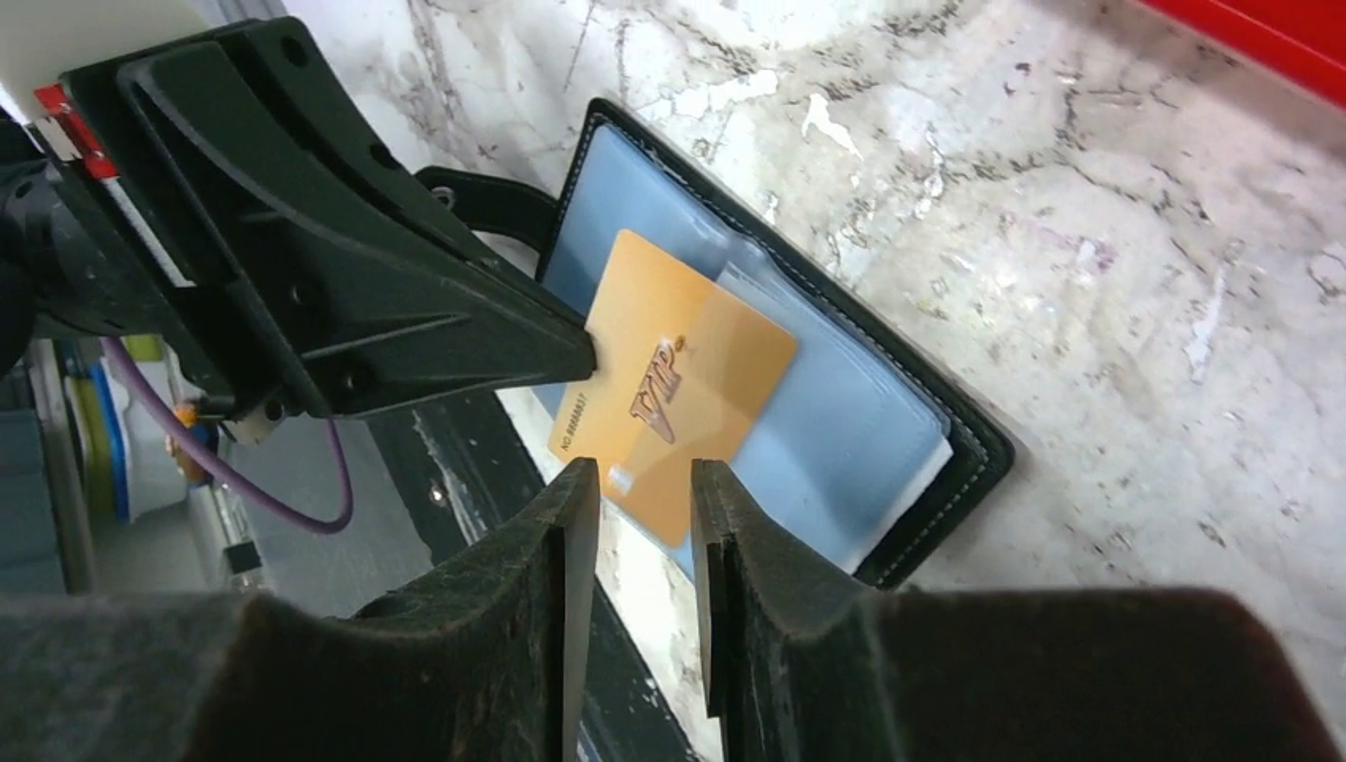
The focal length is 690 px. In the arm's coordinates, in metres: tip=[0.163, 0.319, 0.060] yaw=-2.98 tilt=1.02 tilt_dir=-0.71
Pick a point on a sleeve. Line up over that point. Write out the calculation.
Sleeve: at (845, 426)
Going straight down, the gripper lands at: (761, 439)
Offset right in the image ≈ 0.023 m
Offset up in the image ≈ 0.007 m
Image right, in the arm's axes = (cos(yaw), sin(yaw)) = (cos(-2.98), sin(-2.98)) = (-0.987, -0.161)
Image up, in the arm's axes = (-sin(yaw), cos(yaw)) = (0.161, -0.987)
Move = offset right × image right + offset up × image up = 0.023 × (-0.987, -0.161) + 0.007 × (0.161, -0.987) = (-0.022, -0.011) m
Goal = tip + move = (0.163, 0.319) + (-0.022, -0.011) = (0.141, 0.308) m
Length of the move = √((-0.022)² + (-0.011)²) = 0.025 m
Lined up to begin with (within 0.02 m)? 0.025 ≥ 0.02, so no
